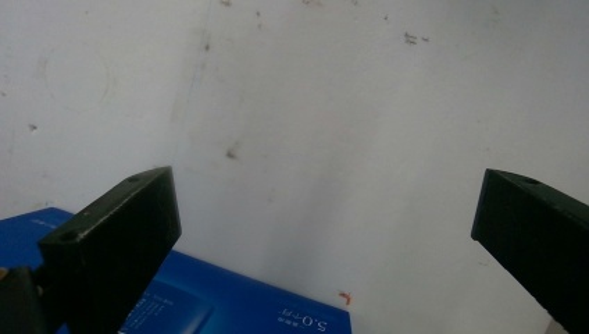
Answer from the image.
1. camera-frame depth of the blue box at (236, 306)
196 mm
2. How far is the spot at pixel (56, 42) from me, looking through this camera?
216 mm
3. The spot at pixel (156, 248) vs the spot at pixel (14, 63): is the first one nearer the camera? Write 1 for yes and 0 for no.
1
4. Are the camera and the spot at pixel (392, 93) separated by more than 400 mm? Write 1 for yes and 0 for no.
0
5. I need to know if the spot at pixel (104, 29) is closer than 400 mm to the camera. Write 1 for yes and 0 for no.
1
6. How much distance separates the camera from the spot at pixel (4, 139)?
230 mm
